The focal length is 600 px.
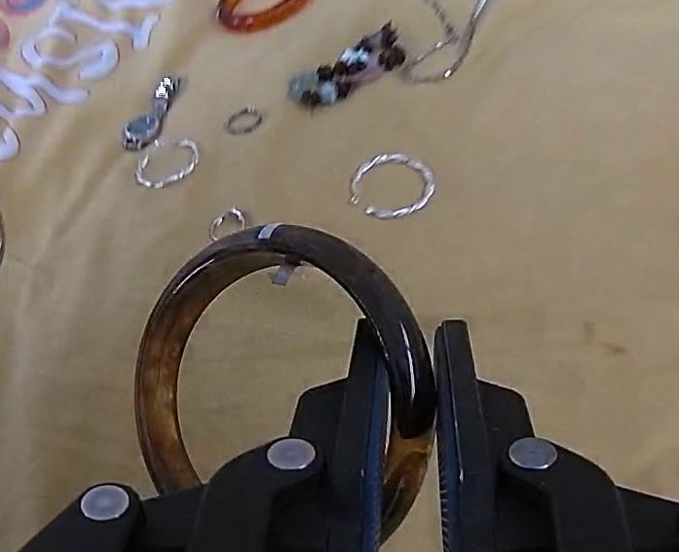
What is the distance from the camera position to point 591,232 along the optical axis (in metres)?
0.257

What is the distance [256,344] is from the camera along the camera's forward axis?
10.00 inches

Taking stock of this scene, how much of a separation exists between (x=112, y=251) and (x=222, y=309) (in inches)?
2.91

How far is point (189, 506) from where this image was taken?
0.076 metres

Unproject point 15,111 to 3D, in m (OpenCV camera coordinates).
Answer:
(-0.230, -0.104, 0.364)

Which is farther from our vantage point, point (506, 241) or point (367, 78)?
point (367, 78)

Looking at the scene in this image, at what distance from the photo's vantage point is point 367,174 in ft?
0.973

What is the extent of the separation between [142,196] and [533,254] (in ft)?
0.666

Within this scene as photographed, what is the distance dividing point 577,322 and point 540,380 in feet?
0.101

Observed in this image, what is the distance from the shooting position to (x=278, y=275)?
26.2 cm

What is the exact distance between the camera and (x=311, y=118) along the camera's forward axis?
327 millimetres

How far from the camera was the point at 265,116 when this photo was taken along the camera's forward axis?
0.334m

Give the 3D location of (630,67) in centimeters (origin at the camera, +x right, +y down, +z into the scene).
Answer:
(17.2, -12.0, 30.9)

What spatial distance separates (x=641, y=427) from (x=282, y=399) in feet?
0.463

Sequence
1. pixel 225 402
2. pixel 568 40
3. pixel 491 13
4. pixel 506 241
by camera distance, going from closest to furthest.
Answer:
pixel 225 402, pixel 506 241, pixel 568 40, pixel 491 13

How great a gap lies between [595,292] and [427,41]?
7.71 inches

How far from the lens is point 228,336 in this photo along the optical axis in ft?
0.846

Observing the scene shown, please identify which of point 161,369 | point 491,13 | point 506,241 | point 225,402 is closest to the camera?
point 161,369

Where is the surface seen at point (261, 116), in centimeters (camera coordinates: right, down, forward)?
(-4.6, -9.0, 33.5)

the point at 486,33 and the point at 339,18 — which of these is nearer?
the point at 486,33

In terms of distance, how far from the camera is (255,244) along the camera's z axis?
0.129m

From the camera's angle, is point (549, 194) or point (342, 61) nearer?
point (549, 194)

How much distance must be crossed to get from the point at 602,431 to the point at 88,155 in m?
0.310
